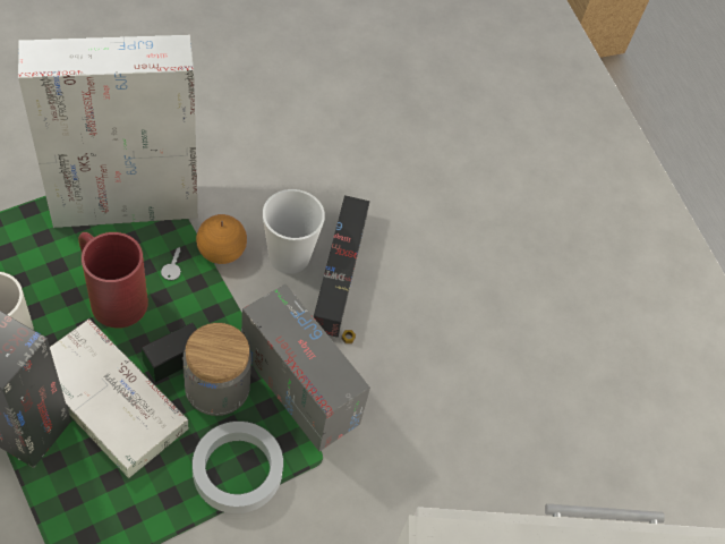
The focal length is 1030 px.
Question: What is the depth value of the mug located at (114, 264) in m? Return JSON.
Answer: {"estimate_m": 1.29}

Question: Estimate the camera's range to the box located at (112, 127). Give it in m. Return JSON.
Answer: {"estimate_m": 1.21}

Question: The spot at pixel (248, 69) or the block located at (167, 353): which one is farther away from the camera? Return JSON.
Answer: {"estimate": "spot at pixel (248, 69)"}

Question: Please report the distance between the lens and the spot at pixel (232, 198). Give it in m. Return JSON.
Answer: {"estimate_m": 1.42}

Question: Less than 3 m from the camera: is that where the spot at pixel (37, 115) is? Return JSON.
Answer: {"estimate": true}

